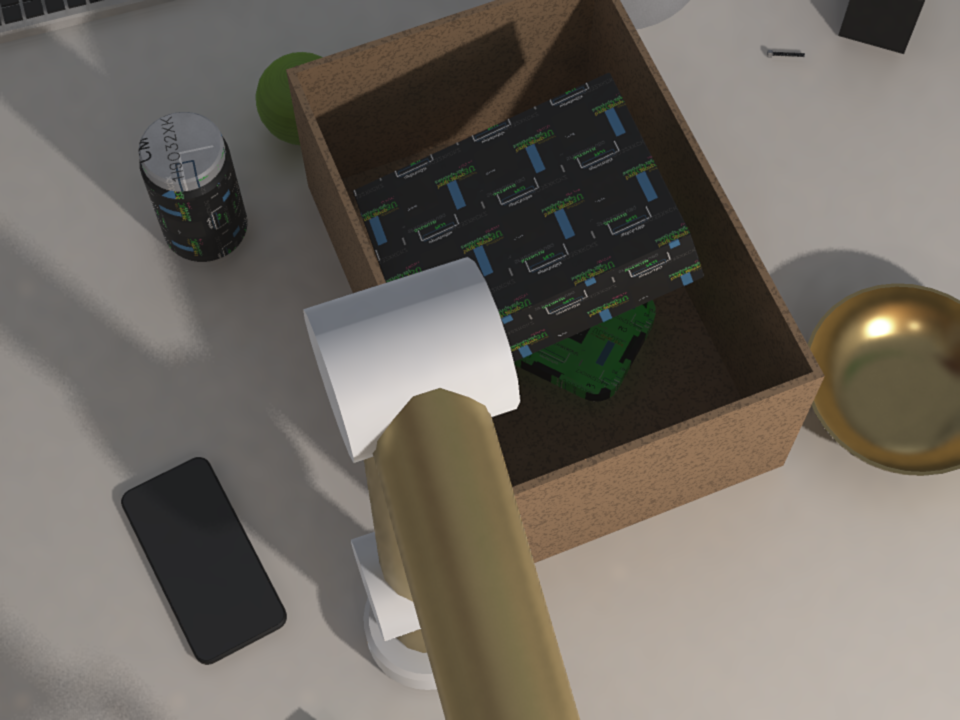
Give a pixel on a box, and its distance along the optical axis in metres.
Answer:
(541, 217), 1.143 metres

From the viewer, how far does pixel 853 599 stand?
1223 mm

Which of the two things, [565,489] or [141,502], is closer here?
[565,489]

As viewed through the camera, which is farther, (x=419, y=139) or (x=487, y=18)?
(x=419, y=139)

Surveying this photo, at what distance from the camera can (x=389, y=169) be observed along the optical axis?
1381mm

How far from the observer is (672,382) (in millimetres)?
1296

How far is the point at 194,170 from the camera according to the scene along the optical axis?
48.64 inches

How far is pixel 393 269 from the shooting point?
115.9 centimetres

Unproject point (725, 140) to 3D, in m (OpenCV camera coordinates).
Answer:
(0.212, -0.189, 1.396)

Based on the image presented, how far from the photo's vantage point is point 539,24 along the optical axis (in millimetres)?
1291

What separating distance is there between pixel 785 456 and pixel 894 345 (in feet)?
0.47

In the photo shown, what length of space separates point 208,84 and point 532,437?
437 millimetres

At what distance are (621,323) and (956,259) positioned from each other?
288mm

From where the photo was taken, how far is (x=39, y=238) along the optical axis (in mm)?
1357

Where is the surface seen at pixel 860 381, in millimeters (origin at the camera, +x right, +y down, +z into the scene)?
(304, 17, 1295)

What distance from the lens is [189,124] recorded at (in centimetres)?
125.3

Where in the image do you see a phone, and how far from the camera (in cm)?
(203, 560), 122.9 cm

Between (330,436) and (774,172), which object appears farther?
(774,172)

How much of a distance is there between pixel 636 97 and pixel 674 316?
0.18 meters
